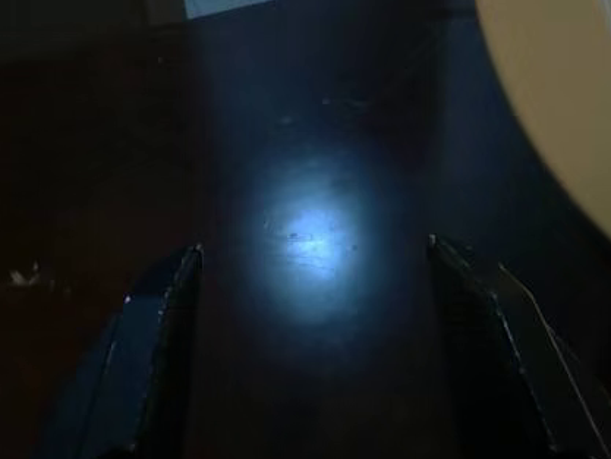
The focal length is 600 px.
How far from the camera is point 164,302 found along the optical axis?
0.280 ft

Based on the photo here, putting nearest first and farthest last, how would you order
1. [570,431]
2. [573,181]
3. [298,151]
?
[570,431] → [573,181] → [298,151]

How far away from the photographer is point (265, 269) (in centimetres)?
23.9

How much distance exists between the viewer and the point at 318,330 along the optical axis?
21.2 centimetres

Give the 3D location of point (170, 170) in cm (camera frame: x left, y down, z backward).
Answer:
(6.8, -3.0, -29.8)

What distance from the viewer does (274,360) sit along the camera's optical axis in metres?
0.204

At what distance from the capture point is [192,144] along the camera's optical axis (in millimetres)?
315

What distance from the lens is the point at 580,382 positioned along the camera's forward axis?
0.248ft

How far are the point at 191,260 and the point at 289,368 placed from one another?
0.108 m

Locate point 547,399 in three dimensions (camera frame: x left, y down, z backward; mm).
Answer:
(-28, 20, -73)

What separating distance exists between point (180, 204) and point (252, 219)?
0.038 metres

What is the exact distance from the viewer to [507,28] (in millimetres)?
149

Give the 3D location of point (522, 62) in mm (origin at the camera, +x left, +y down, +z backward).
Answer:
(-54, -42, -149)

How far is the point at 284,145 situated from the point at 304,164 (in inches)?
0.80

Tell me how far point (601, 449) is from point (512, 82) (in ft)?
0.328

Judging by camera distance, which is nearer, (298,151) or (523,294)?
(523,294)

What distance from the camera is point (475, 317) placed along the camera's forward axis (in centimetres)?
8.9

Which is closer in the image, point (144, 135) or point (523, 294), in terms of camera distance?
point (523, 294)

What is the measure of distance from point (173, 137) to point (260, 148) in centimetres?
5.3

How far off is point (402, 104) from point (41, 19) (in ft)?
2.450

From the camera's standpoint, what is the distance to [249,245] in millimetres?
251

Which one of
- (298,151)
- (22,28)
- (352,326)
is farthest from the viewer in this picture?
(22,28)

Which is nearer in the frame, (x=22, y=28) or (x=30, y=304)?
(x=30, y=304)
